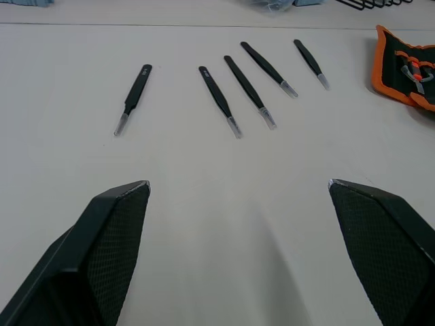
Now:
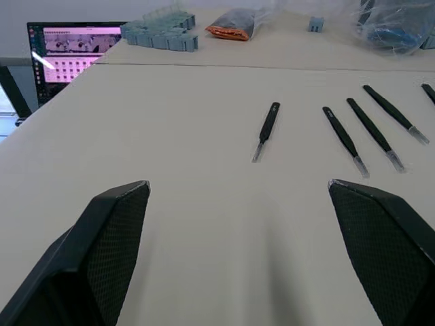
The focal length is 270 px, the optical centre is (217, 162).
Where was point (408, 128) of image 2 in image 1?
[280, 83]
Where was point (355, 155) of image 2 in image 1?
[229, 116]
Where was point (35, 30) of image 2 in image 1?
out of view
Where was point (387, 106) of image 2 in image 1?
[262, 62]
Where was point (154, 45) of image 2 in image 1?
out of view
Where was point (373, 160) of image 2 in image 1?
[247, 119]
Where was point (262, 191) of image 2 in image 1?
[124, 170]
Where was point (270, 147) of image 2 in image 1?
[138, 115]
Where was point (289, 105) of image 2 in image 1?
[162, 67]
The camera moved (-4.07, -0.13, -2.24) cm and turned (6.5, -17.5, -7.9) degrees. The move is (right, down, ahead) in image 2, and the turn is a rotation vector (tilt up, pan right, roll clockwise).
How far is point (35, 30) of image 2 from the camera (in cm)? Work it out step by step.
Same point in image 1: out of view, so can't triangulate
Depth by eye ≈ 79.9 cm
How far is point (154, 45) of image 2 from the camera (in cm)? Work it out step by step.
Same point in image 1: out of view, so can't triangulate
Depth by eye ≈ 48.0 cm
